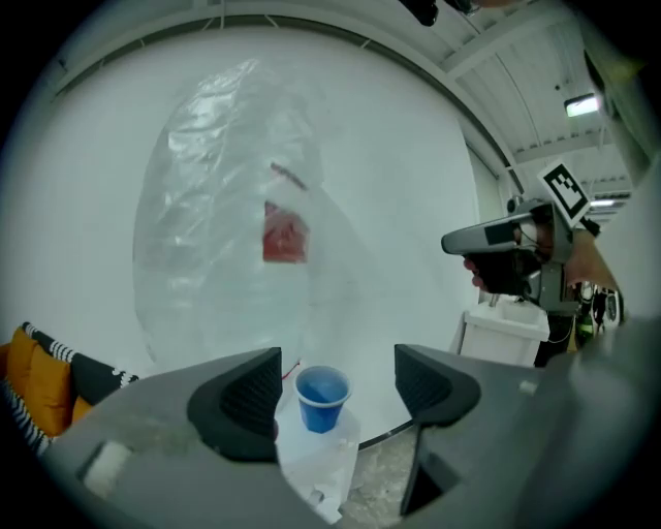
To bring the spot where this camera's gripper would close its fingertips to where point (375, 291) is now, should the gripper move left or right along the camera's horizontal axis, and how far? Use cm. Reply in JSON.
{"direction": "right", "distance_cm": 15.3}

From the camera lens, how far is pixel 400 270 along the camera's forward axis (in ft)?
2.007

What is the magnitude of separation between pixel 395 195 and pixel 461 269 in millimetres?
644

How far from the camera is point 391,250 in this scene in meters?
0.597

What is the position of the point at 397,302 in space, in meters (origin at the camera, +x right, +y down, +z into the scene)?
(0.265, 0.146, 0.604)

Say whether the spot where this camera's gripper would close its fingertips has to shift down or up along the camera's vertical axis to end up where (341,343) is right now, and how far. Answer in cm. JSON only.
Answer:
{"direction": "down", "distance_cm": 21.9}

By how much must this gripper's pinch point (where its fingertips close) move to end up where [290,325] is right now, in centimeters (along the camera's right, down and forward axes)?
(-14.0, 13.5, 35.8)

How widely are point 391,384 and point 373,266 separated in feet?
1.873

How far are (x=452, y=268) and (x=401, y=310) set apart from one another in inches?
18.20

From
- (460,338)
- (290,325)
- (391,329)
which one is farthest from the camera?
(460,338)

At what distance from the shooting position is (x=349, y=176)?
53.4 cm

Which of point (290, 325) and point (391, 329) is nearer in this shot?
point (290, 325)

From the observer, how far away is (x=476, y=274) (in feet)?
0.551

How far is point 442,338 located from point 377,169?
0.931 m

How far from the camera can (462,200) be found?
0.852 m

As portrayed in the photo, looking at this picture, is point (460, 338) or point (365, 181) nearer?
point (365, 181)

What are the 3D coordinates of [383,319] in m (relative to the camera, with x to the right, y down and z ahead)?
(0.201, 0.209, 0.580)

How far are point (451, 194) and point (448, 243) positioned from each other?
38.74 inches

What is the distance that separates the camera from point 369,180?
1.852 ft

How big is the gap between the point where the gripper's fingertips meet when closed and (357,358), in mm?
528

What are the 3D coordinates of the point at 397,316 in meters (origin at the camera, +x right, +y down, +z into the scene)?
(0.268, 0.208, 0.604)

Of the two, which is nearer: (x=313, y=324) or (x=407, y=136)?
(x=313, y=324)

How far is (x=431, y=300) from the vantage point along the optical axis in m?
0.684

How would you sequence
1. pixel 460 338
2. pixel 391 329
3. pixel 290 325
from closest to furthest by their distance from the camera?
pixel 290 325 < pixel 391 329 < pixel 460 338

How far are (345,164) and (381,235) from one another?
30.4 centimetres

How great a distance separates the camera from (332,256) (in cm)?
51.0

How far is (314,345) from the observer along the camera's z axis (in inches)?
19.15
